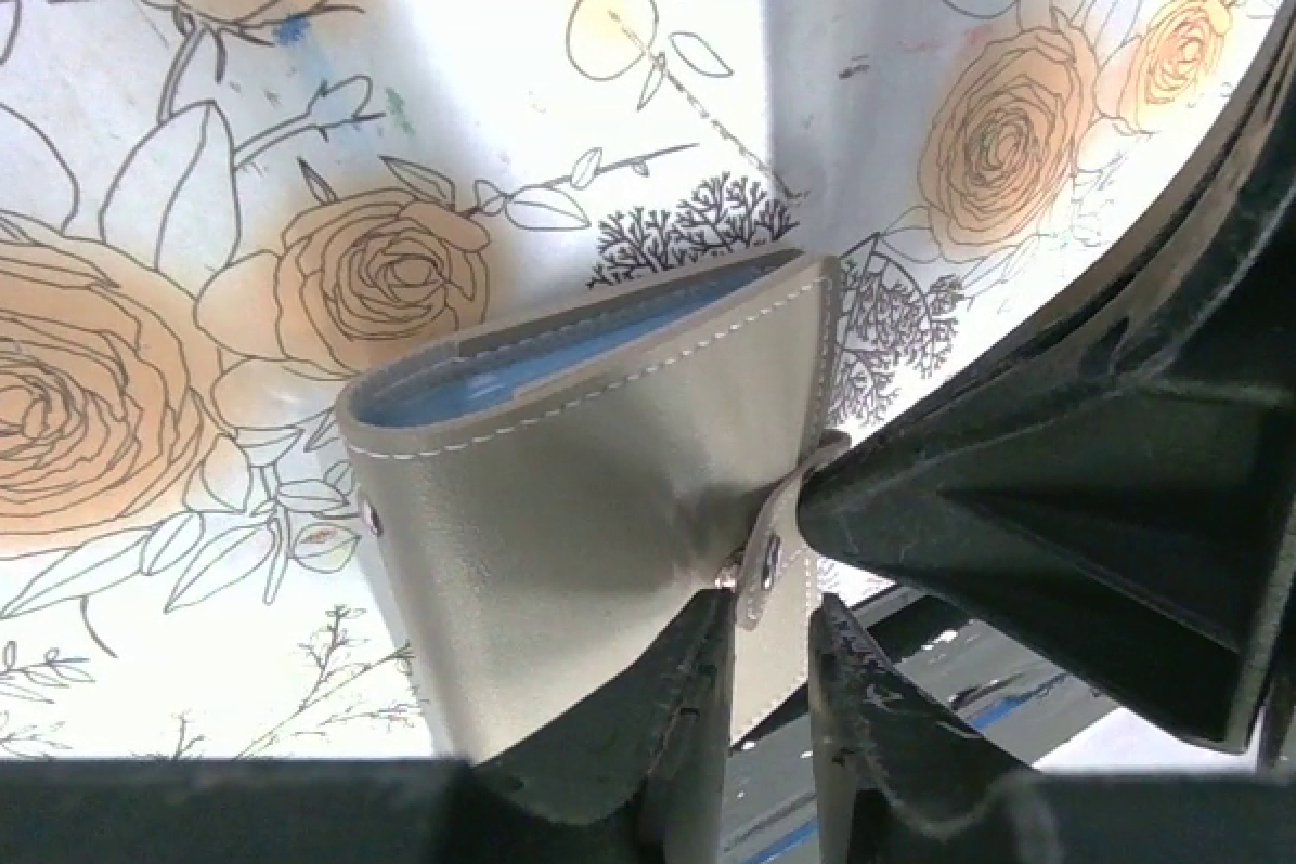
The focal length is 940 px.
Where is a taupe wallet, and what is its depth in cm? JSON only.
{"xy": [588, 442], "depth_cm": 12.9}
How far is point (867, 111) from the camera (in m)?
0.142
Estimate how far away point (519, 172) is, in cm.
11.8
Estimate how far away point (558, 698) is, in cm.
15.3
